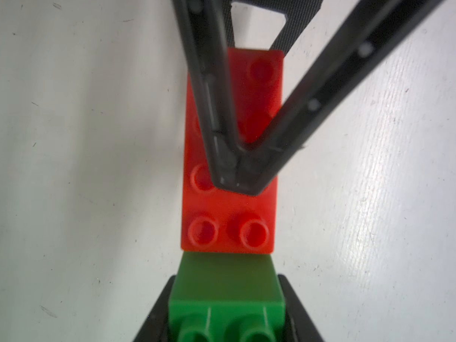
Work out whether, in its camera frame, the gripper shifts up or down to point straight at the red brick at (230, 219).

up

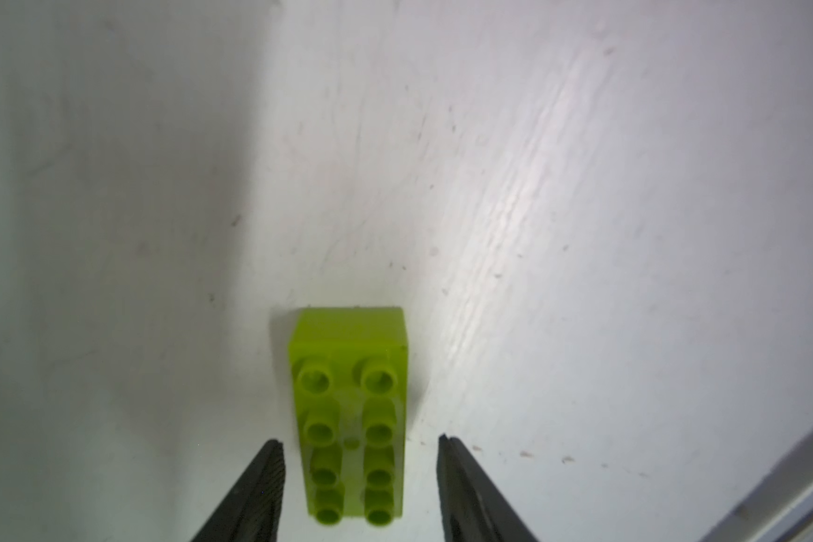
Work out whether, in its camera frame, the gripper shifts up or down to point straight at the lime brick at (350, 418).

up

